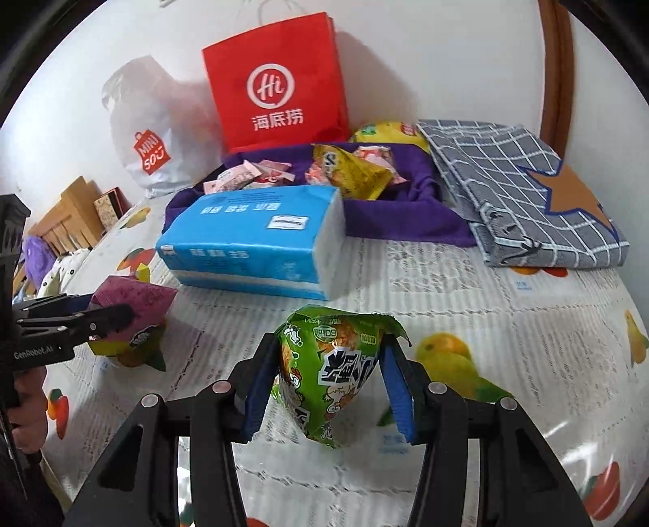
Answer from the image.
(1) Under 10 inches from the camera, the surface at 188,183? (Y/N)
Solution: N
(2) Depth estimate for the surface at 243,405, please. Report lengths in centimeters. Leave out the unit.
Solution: 6.7
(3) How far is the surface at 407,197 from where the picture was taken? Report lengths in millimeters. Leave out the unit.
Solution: 262
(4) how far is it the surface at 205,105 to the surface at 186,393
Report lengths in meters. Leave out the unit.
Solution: 0.556
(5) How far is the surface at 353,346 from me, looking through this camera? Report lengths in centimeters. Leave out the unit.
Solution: 9.5
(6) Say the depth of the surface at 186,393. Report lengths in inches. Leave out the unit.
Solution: 5.5
